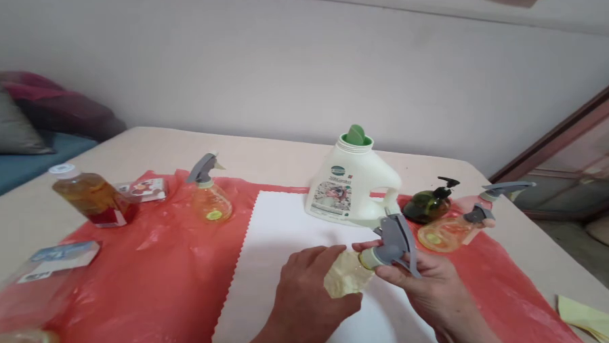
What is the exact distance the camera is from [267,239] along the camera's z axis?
427 millimetres

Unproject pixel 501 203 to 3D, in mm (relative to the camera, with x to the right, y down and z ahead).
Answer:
(599, 131, 650)

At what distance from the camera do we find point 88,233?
0.397 m

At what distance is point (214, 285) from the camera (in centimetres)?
33.3

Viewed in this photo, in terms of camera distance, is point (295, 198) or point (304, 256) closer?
point (304, 256)

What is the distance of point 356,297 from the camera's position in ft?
0.731

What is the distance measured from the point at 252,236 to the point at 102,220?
0.281m

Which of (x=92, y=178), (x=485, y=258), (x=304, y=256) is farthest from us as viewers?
(x=485, y=258)

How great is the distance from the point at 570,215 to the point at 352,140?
5.693ft

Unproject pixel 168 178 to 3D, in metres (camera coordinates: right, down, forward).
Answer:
(-0.344, 0.026, 0.538)

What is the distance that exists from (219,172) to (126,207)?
0.829ft

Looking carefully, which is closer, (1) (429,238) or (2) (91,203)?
(2) (91,203)

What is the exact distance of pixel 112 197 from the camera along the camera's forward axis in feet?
1.242

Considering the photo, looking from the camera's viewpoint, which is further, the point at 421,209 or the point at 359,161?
the point at 421,209

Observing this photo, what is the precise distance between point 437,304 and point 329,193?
0.266m

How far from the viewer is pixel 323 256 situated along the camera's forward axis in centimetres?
24.1

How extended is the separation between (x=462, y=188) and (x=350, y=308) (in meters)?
0.680

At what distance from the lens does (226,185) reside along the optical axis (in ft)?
1.808

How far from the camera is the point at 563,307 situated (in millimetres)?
374

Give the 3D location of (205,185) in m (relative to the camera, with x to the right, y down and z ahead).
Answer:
(-0.175, 0.035, 0.376)

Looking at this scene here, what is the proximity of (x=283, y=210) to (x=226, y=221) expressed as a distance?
5.12 inches

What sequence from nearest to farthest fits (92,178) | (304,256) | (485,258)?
(304,256) → (92,178) → (485,258)

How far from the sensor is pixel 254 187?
55.7cm
